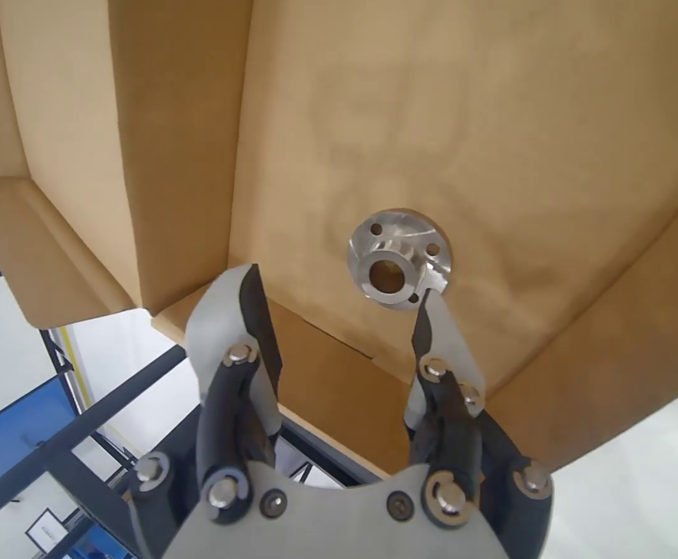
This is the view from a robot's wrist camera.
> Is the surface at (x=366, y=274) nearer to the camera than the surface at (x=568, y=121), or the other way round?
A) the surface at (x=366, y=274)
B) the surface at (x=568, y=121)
B
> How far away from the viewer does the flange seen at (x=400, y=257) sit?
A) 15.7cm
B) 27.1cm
A
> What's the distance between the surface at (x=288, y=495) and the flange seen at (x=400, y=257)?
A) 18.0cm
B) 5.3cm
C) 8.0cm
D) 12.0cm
D
